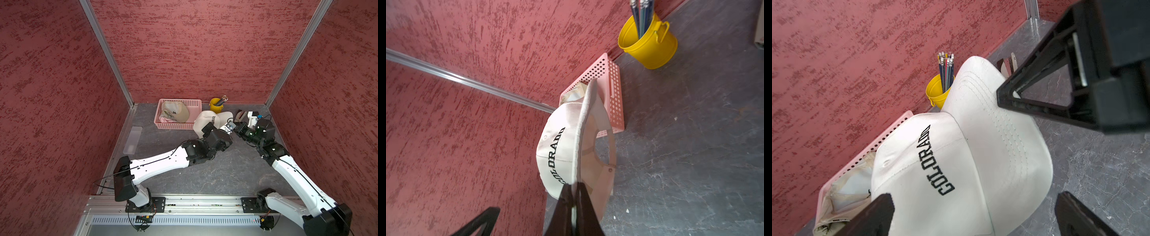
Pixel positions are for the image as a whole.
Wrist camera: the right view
| the crown located at (943,163) distance from lens | 175 millimeters |
| depth to the point at (1074,78) | 88 millimeters |
| the point at (984,151) depth | 164 millimeters |
| greater camera distance (the point at (1055,110), the point at (1042,162)) | the point at (1042,162) |
| the point at (827,198) depth from viewpoint | 499 millimeters |
| depth of the point at (974,91) | 174 millimeters |
| distance from camera to the point at (1120,227) | 266 millimeters |
